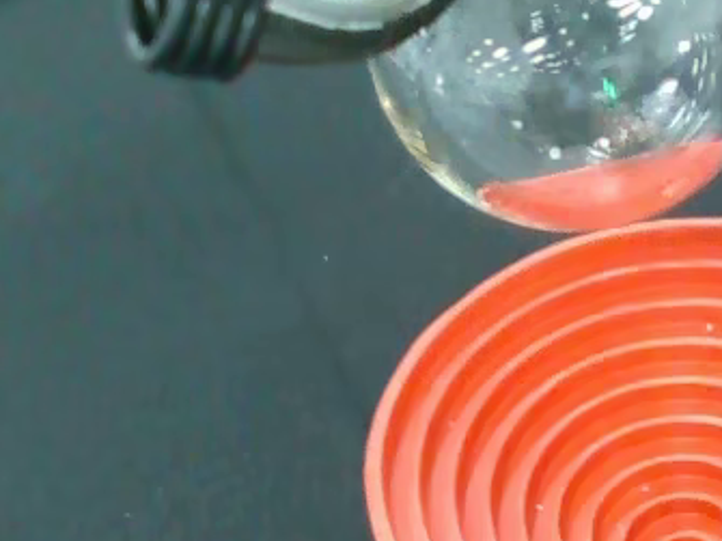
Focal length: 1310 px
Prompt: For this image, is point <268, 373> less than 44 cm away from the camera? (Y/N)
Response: Y

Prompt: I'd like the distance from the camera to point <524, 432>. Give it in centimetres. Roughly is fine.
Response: 23 cm

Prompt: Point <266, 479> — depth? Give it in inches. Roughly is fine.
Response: 12 in

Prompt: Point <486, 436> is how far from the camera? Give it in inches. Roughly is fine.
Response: 9 in

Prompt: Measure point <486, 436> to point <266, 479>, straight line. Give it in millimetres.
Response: 79 mm

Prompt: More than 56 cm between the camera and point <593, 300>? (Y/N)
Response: N

